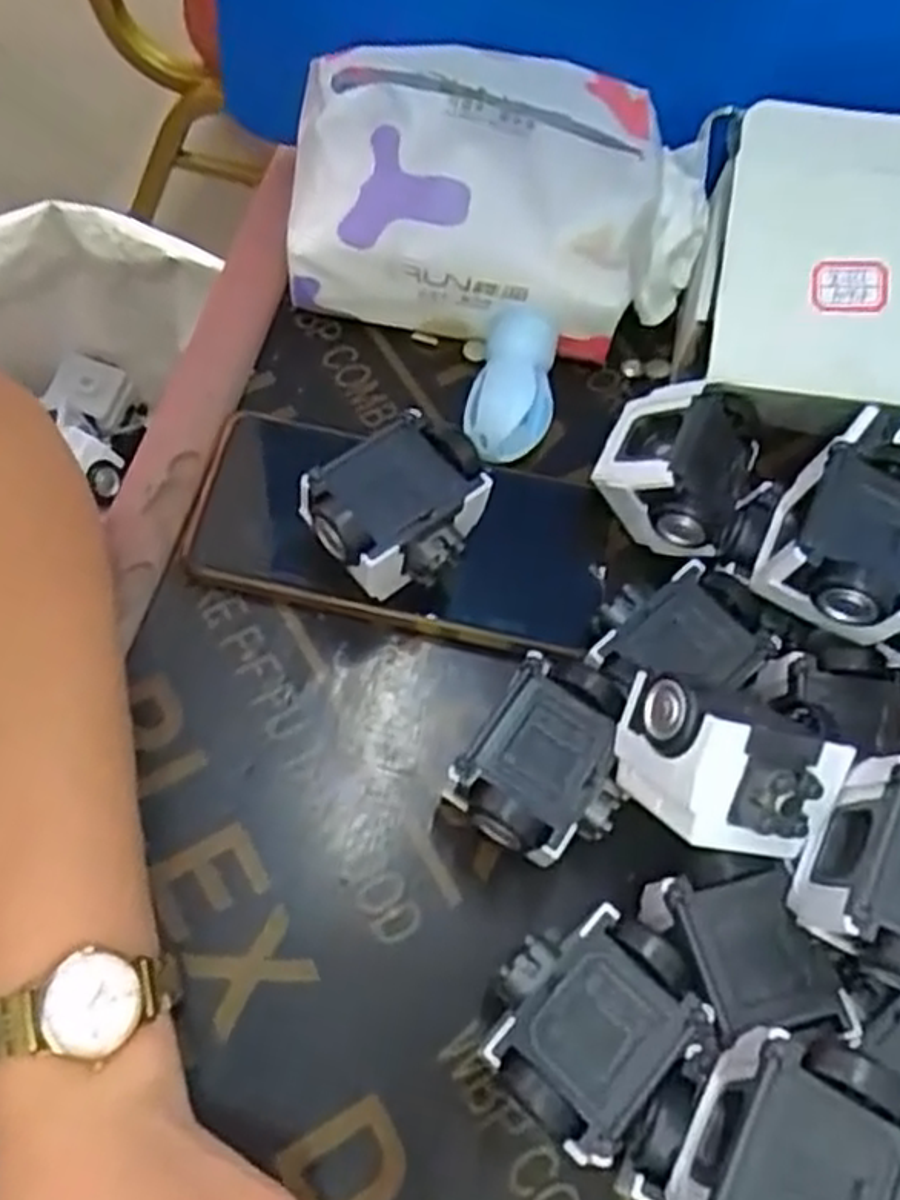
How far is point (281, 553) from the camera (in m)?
0.39
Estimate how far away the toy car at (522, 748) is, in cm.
33.8
